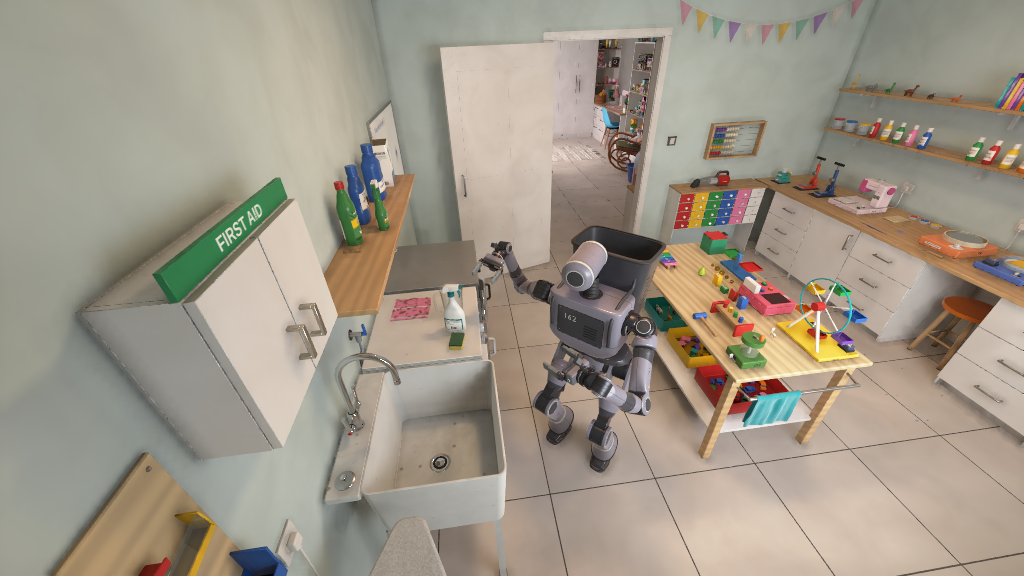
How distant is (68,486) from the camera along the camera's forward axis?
20.15 inches

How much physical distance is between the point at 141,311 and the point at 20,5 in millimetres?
435

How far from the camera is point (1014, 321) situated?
7.135 ft

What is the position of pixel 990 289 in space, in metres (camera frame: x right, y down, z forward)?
(2.830, 0.009, 2.246)

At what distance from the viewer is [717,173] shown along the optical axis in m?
3.776

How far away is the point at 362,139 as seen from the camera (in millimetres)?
2194

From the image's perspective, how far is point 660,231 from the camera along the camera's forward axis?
421.0 cm

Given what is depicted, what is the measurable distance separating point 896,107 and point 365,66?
13.870 feet

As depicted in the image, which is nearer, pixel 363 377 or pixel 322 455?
pixel 322 455

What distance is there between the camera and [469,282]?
7.568ft

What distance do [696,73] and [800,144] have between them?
146.3 cm

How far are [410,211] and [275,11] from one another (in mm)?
2465

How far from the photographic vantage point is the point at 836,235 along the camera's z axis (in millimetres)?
3184

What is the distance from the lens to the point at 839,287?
1.850 meters

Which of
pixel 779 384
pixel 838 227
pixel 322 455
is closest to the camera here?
pixel 322 455

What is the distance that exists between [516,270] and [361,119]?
4.215ft

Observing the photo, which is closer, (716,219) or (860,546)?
(860,546)

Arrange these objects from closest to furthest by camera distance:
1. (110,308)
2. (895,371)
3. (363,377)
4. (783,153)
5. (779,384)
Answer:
(110,308) < (363,377) < (779,384) < (895,371) < (783,153)

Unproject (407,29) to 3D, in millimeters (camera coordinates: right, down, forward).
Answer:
(-808, -2000, 2938)

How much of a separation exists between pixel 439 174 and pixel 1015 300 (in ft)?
13.023

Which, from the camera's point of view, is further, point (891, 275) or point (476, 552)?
point (891, 275)

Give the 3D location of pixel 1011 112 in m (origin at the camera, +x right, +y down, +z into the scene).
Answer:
(3.131, -1.100, 2.380)

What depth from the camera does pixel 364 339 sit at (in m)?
1.860
